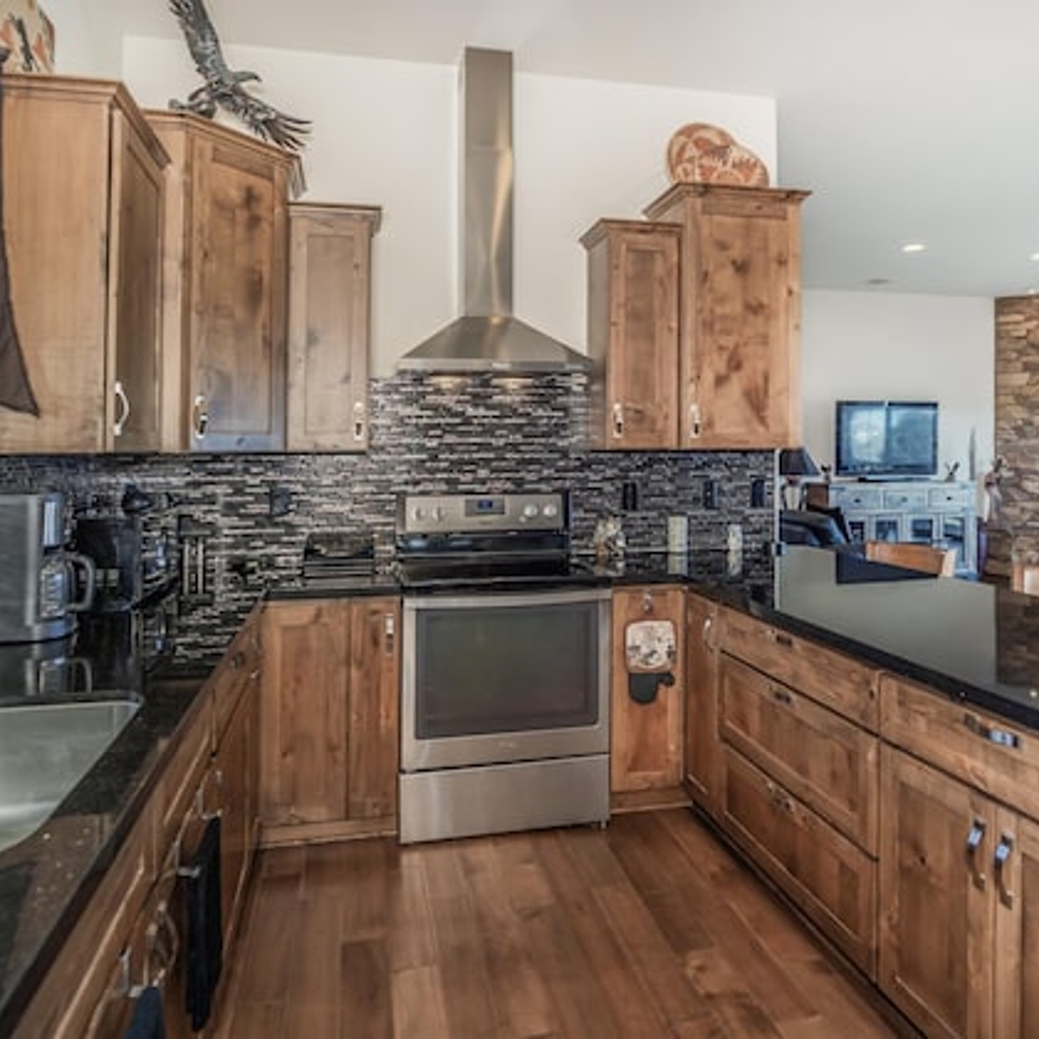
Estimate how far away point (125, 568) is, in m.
2.486
